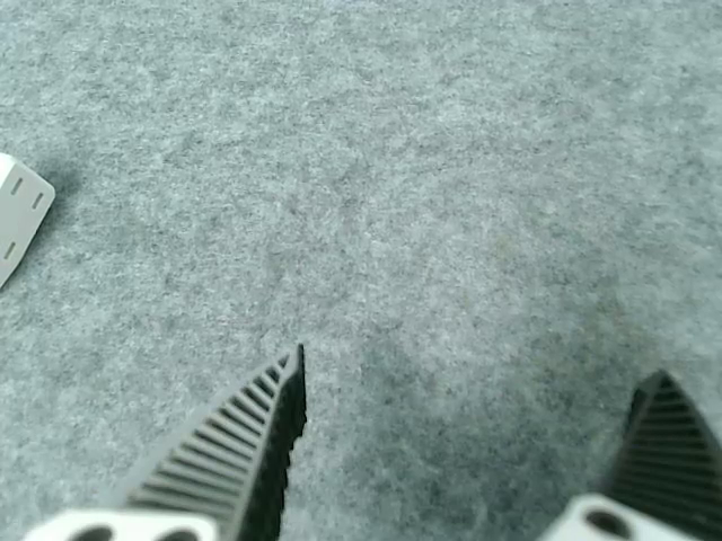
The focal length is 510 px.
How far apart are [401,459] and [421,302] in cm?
5.3

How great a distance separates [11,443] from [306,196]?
13.4cm

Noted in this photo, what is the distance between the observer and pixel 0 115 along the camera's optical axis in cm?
23.6

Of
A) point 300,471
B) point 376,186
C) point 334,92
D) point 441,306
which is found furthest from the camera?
point 334,92

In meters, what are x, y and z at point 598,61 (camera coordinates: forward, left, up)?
(0.222, -0.104, 0.092)

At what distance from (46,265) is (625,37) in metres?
0.263

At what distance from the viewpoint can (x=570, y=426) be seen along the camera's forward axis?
15.8cm

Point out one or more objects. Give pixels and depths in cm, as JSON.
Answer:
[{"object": "white outlet block", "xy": [17, 218], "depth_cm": 19.4}]

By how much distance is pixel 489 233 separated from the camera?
18.9 cm

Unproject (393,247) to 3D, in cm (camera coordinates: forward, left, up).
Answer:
(19.0, -1.3, 0.9)

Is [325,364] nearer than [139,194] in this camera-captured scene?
Yes

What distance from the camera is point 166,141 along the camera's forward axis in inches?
8.73

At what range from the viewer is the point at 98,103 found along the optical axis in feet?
0.770

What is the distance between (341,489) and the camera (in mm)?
155

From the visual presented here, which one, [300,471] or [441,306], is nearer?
[300,471]

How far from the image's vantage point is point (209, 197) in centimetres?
20.7

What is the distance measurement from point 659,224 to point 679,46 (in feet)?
0.312

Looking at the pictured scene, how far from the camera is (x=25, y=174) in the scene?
0.632 feet
